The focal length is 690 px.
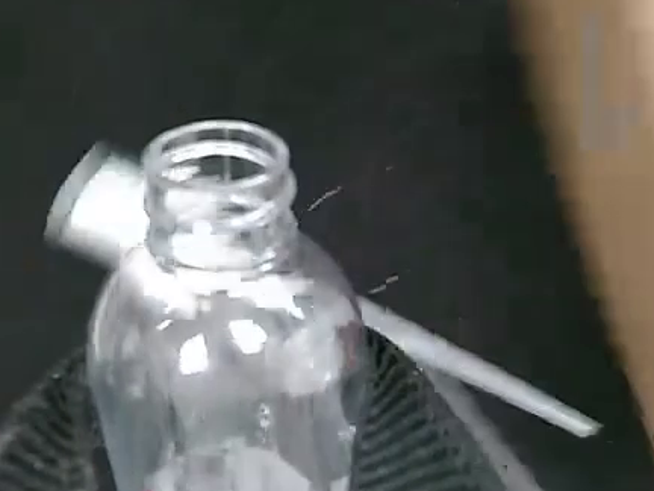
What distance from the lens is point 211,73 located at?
0.169 meters

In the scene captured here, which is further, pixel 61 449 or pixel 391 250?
pixel 391 250

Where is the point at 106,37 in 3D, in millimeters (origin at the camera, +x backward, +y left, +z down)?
(-164, 53, -51)

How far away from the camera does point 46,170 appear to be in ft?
0.549

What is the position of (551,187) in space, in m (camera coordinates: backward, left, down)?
(-0.186, -0.058, -0.015)

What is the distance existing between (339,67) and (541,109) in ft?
0.172

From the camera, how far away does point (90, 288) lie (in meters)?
0.174

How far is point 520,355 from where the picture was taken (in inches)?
7.59

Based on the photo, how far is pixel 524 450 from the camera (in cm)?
19.8

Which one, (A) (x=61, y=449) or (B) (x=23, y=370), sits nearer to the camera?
(A) (x=61, y=449)

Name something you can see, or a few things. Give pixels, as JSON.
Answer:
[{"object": "bare bottle", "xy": [223, 347]}]

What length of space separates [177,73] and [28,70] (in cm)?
3.6

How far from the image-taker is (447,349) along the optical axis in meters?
0.188

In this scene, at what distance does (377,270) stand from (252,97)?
0.181 ft

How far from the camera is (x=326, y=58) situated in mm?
172

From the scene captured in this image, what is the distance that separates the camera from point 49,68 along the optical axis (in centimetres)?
16.3

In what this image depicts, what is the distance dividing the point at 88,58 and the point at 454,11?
9.0cm

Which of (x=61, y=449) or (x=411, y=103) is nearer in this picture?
(x=61, y=449)
